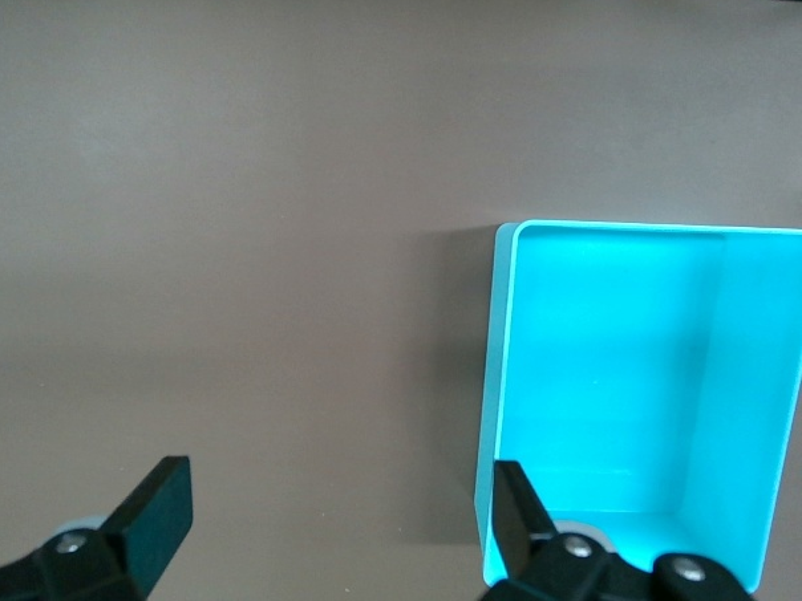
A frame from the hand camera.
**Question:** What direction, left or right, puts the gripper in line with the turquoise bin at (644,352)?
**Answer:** Right.

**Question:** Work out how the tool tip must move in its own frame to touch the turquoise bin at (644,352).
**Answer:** Right by 275 millimetres / down by 47 millimetres / forward by 336 millimetres.

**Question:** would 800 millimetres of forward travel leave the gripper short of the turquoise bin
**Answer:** No.

